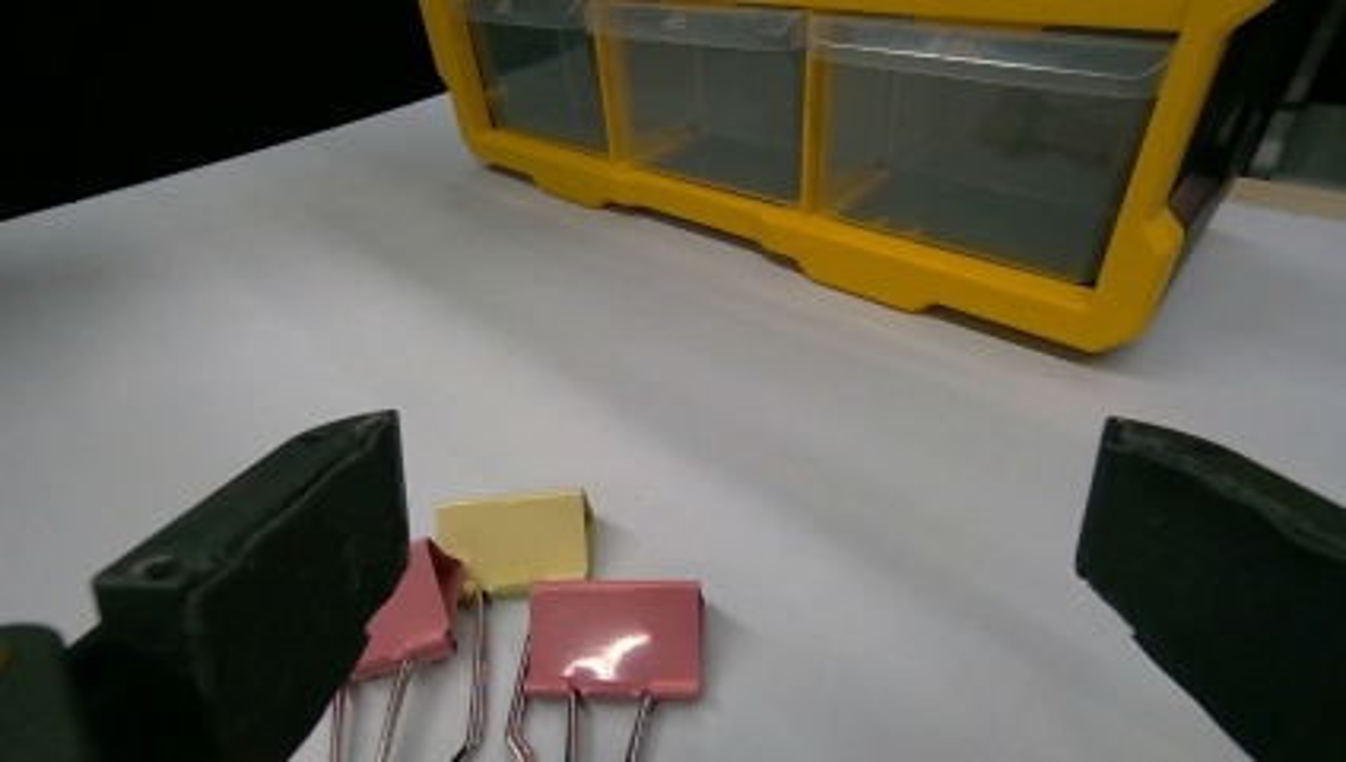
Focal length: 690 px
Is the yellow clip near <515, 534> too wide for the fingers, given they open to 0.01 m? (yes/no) yes
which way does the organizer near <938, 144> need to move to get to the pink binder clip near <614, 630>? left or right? left
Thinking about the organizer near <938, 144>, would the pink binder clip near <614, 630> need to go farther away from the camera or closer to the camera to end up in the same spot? farther
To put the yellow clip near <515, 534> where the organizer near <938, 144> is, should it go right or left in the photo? right
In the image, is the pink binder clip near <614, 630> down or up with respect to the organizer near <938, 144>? down
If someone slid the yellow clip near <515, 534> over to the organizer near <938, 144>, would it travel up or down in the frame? up
